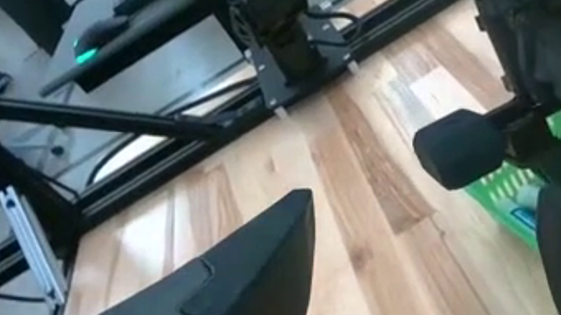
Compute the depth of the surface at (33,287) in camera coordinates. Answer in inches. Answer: 28.4 in
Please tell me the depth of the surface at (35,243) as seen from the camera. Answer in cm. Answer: 66.2 cm
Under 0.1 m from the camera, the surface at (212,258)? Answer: yes
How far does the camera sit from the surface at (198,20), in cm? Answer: 106.7 cm
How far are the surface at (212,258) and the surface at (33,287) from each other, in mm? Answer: 715 mm
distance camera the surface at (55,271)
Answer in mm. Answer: 662 mm
